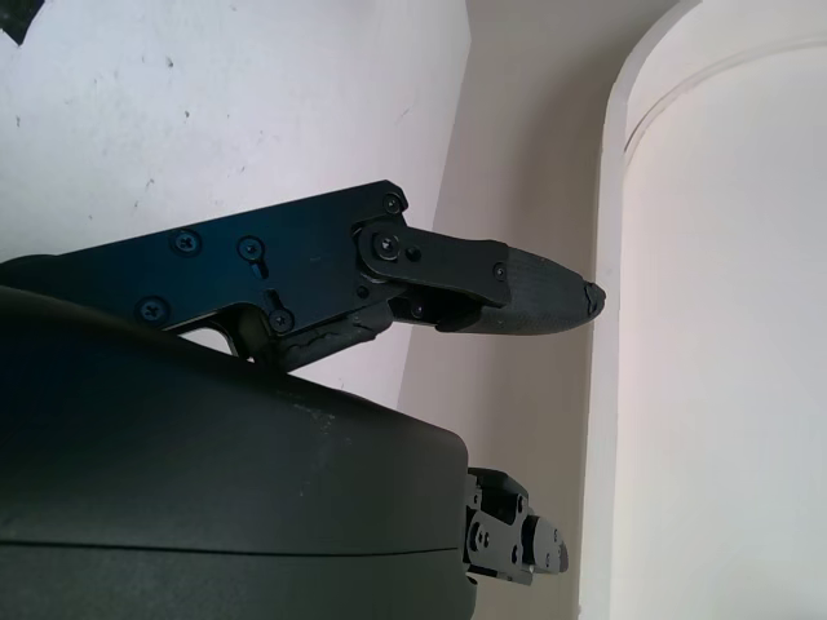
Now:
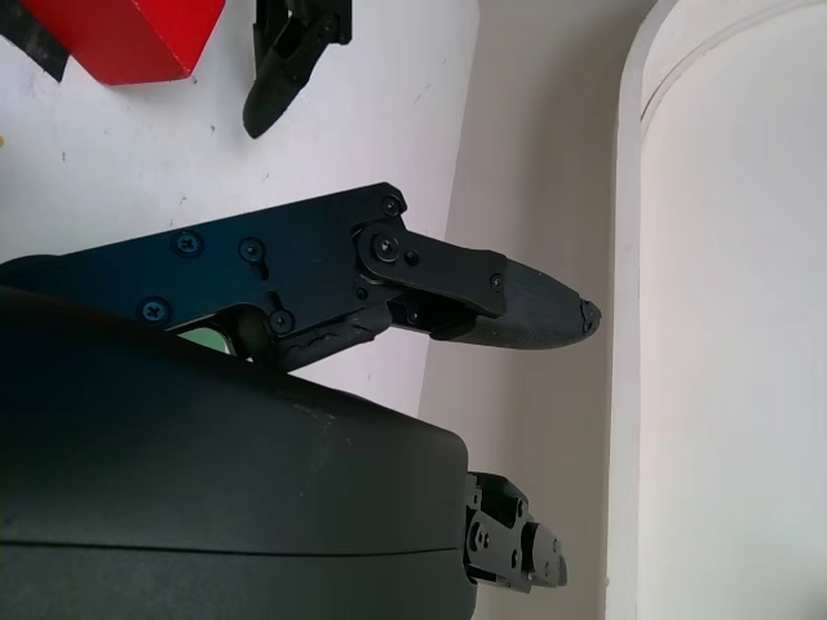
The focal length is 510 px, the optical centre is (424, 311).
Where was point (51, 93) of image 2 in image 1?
[8, 55]
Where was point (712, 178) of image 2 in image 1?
[693, 208]
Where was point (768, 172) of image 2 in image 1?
[746, 204]
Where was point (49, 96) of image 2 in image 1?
[6, 57]
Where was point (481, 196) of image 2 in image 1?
[466, 214]
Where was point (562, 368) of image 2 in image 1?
[540, 388]
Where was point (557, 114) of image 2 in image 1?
[544, 138]
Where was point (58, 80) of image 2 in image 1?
[19, 43]
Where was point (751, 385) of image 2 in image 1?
[726, 413]
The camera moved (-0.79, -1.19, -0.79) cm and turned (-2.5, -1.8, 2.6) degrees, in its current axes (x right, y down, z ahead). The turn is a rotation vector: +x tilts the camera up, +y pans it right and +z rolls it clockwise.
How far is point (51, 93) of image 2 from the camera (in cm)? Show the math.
Same point in image 1: (8, 55)
Lens distortion: small
Corrected for the turn = (8, 55) rotated by (2.5, 1.8, -2.6) degrees = (14, 52)
Shift in y = 52 − 93 = -41 px
Pixels from centre = 52 − 311 = -259 px
Depth = (focal length × move down − pixels from centre × move ahead) ÷ shift = (510 × (-1.19) − (-259) × (-0.79)) ÷ (-41) = (-606.9 − 204.61) ÷ (-41) = -811.51 ÷ (-41) = 19.8 cm
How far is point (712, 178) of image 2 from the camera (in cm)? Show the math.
Same point in image 1: (693, 208)
Lens distortion: small
Corrected for the turn = (693, 208) rotated by (2.5, 1.8, -2.6) degrees = (711, 170)
Shift in y = 170 − 178 = -8 px, too small to triangulate
Depth ≈ 93.7 cm
